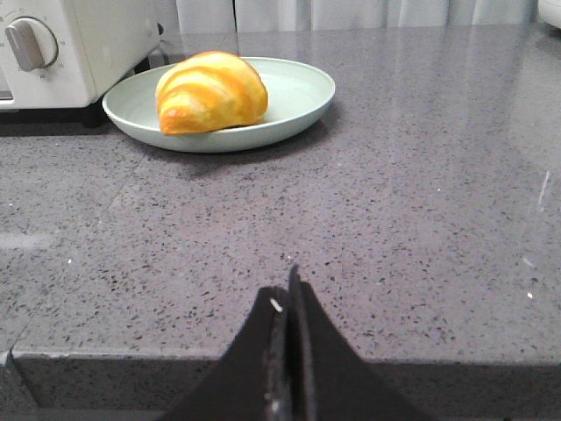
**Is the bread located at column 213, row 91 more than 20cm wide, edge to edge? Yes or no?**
no

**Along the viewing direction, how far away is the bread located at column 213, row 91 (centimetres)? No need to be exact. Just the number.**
28

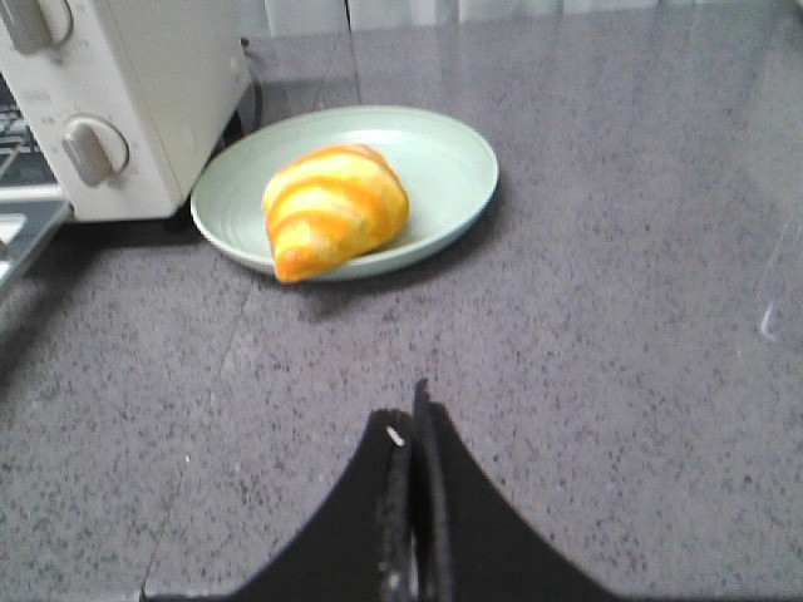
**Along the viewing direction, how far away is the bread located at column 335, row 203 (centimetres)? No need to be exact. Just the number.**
32

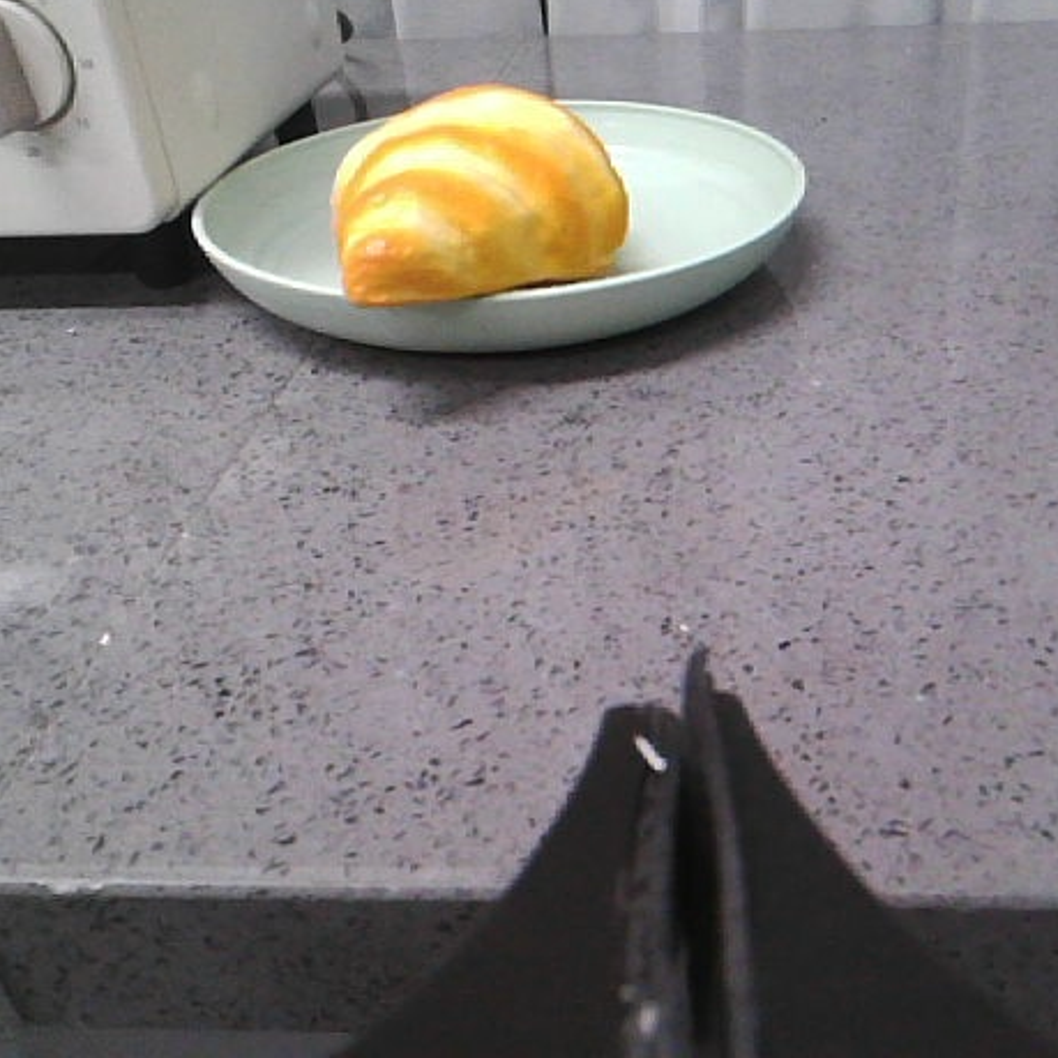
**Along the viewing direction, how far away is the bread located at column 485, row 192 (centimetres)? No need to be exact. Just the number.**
28

